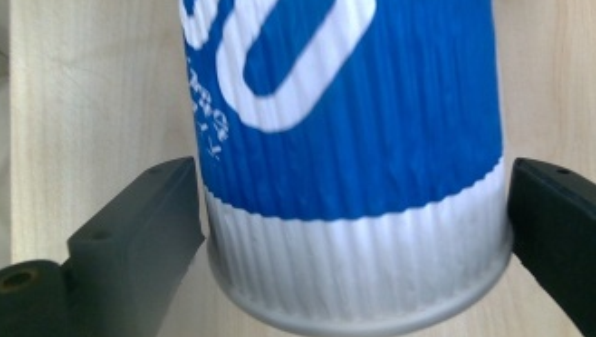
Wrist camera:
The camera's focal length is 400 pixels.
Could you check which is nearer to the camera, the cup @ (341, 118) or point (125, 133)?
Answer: The cup @ (341, 118).
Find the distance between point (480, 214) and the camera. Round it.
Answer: 8 cm.
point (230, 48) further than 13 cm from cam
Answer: No.
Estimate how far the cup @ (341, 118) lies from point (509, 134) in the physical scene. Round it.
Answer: 16 cm.
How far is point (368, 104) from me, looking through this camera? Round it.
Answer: 6 cm.
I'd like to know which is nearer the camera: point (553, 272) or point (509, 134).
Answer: Point (553, 272).
